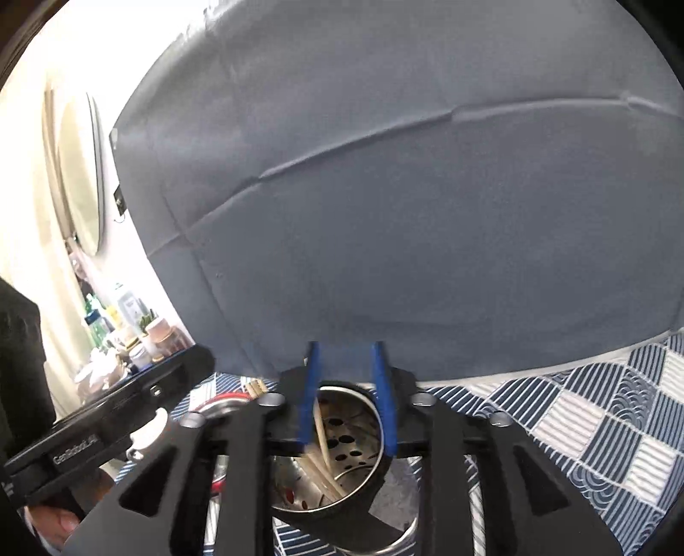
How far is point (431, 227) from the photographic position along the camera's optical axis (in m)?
0.23

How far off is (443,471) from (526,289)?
0.812 ft

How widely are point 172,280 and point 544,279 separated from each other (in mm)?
592

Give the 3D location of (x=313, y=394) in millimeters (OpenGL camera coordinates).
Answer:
(-10, -40, -90)

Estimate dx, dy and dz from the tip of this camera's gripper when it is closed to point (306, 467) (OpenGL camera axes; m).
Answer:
(-0.026, -0.095, -0.026)

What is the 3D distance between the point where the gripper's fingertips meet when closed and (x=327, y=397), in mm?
71

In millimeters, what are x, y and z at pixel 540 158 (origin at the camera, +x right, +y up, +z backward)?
(176, 111, -163)

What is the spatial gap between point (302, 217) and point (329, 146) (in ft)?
0.27

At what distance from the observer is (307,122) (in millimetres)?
224

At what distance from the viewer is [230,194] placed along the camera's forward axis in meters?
0.30

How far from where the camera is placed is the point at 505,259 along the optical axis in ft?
0.73

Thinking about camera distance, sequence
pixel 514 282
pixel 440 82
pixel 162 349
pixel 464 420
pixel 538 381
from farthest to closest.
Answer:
pixel 162 349, pixel 538 381, pixel 514 282, pixel 440 82, pixel 464 420

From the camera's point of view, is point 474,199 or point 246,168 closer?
point 474,199

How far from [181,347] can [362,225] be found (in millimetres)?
520

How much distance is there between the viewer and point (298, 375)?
3.76 inches

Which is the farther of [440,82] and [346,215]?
[346,215]

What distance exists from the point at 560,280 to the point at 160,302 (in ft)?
2.40

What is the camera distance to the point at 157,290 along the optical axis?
19.73 inches

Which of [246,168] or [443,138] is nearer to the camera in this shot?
[443,138]

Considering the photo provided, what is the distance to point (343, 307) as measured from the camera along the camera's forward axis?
32.0 centimetres

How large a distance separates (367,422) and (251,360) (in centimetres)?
34.9

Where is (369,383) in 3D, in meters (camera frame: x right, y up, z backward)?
(0.043, -0.150, -0.378)

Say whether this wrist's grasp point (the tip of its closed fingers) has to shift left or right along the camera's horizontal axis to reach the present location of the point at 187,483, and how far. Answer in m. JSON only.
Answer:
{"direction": "left", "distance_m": 0.037}

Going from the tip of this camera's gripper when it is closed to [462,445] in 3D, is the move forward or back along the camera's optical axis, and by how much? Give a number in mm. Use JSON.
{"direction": "back", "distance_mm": 72}

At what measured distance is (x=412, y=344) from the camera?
0.31 m

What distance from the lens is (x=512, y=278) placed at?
0.744 ft

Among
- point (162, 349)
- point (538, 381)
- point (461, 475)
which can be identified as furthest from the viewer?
point (162, 349)
